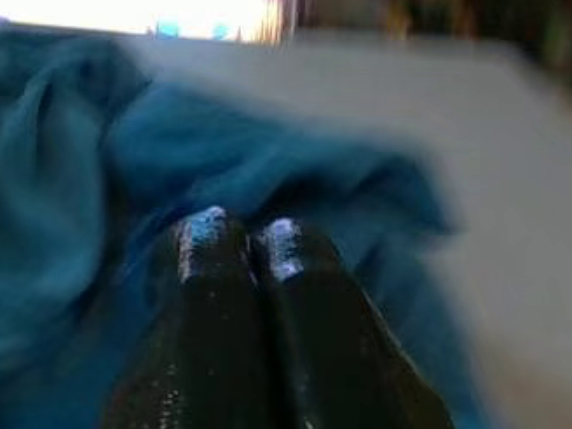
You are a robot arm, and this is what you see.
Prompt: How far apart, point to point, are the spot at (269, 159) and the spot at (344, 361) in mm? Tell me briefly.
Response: I get 102 millimeters.

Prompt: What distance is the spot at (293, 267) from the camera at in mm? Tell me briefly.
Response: The depth is 81 millimeters.

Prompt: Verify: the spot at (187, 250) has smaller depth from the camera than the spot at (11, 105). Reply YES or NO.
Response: YES

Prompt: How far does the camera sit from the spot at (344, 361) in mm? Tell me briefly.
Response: Close to 66 millimeters.

